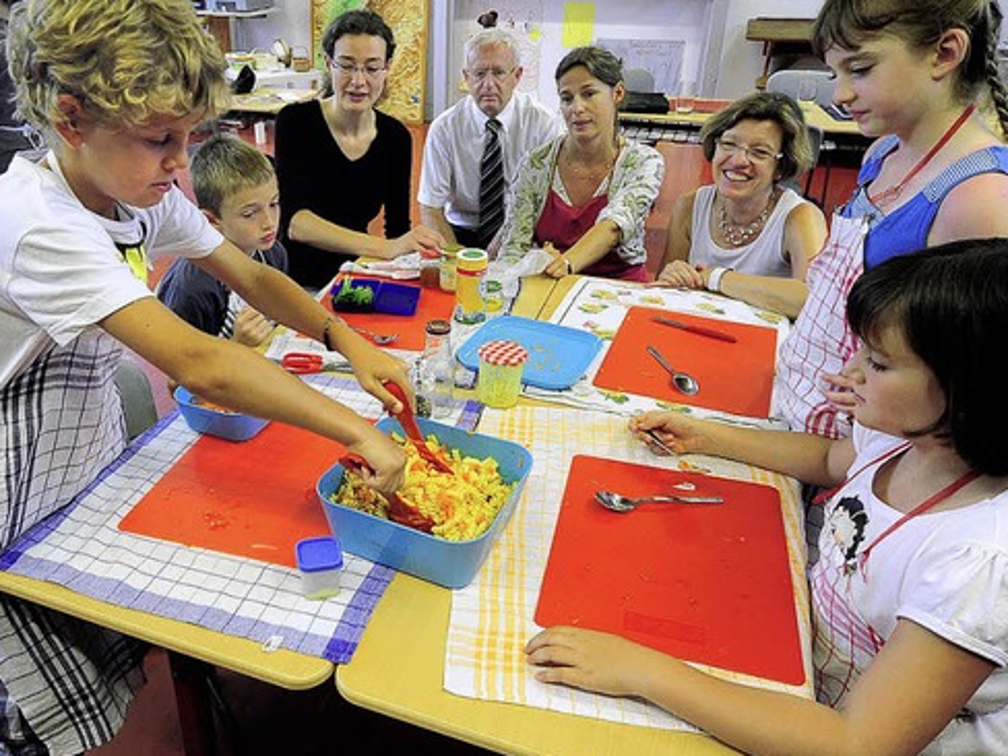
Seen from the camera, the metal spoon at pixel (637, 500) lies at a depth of 47.6 inches.
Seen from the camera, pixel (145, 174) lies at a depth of 42.5 inches.
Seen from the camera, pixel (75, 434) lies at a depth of 47.2 inches.
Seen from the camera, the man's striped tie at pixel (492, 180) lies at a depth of 100.3 inches.
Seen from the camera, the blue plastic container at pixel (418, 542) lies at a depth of 41.2 inches.
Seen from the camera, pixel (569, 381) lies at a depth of 59.0 inches.
